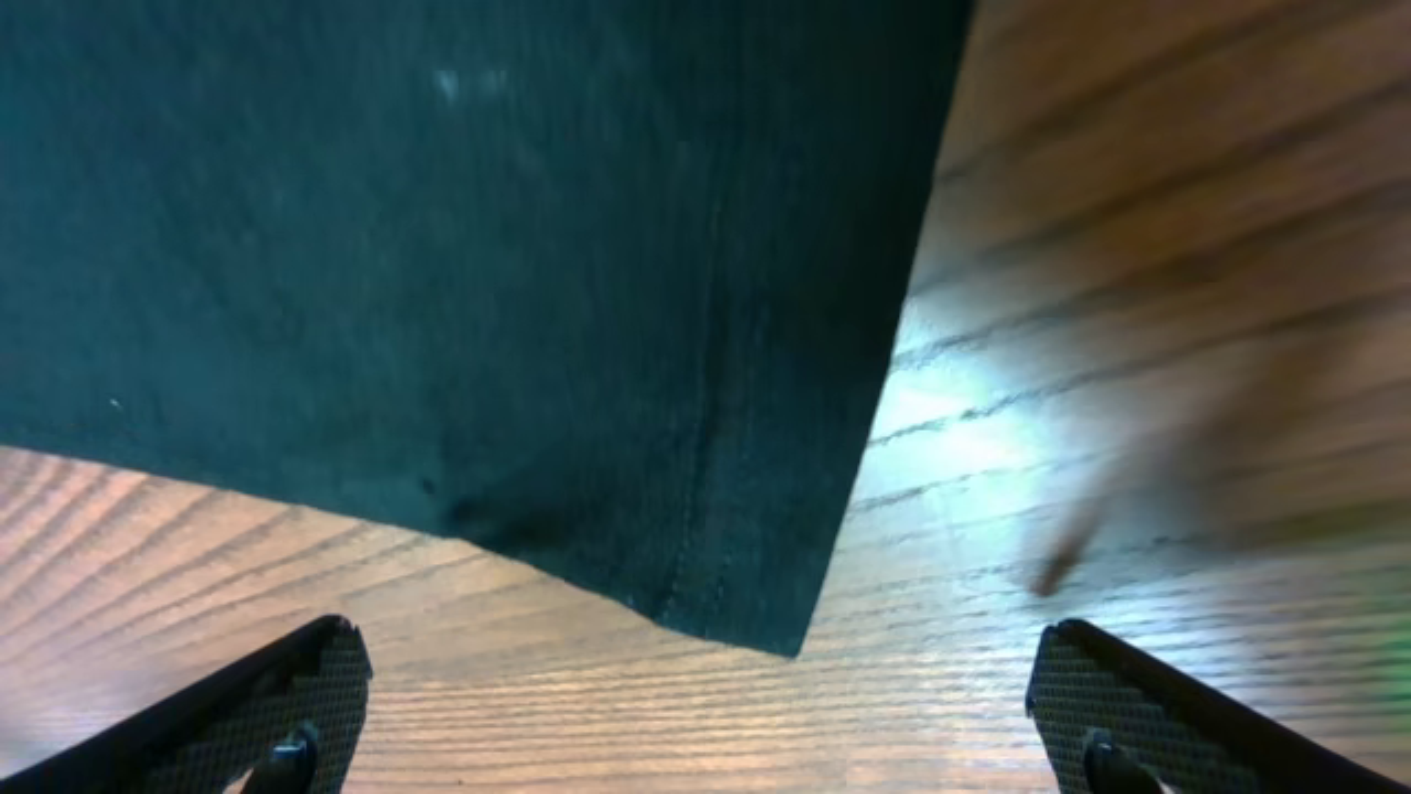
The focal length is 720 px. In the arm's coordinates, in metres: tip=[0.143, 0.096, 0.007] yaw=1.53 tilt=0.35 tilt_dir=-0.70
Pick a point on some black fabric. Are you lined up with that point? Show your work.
Black fabric: at (457, 256)
Where the gripper would land: (725, 547)
Gap right in the picture ≈ -0.035 m
Gap up in the picture ≈ 0.045 m
Picture right, in the arm's axes = (cos(yaw), sin(yaw)) = (cos(1.53), sin(1.53)) = (0.041, 0.999)
Picture up, in the arm's axes = (-sin(yaw), cos(yaw)) = (-0.999, 0.041)
Move = gap right × picture right + gap up × picture up = -0.035 × (0.041, 0.999) + 0.045 × (-0.999, 0.041) = (-0.046, -0.033) m
Goal = tip + move = (0.143, 0.096) + (-0.046, -0.033) = (0.097, 0.063) m
Distance to move = √((-0.046)² + (-0.033)²) = 0.057 m
Lined up (within 0.02 m)? 0.057 ≥ 0.02, so no
